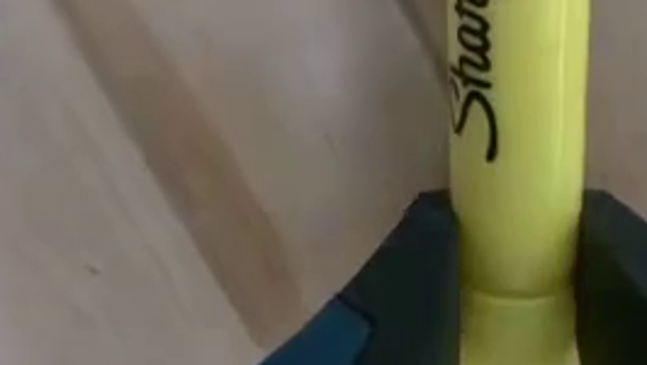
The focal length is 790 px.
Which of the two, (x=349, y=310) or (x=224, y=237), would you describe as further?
(x=224, y=237)

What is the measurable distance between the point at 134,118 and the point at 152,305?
0.029 metres

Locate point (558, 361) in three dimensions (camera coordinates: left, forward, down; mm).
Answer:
(-29, 99, 22)

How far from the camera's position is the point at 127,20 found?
0.119 meters

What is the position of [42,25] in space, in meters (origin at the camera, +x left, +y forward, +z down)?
(0.040, 0.122, -0.023)

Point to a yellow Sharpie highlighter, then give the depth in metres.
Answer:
(519, 32), 0.086 metres

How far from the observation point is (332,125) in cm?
11.6

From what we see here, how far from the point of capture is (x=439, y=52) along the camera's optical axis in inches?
4.32

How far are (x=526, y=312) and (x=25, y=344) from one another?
0.082 m

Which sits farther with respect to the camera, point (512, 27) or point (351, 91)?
point (351, 91)

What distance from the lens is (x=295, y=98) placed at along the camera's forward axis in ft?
0.381

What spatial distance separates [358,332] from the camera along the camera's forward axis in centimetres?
6.9

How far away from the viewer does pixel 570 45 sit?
0.087 m

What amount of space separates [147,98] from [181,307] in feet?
0.107

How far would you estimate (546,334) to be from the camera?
9.7 centimetres

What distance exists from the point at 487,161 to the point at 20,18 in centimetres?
7.3

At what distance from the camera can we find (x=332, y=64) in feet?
0.373

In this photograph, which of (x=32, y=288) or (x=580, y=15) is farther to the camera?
(x=32, y=288)
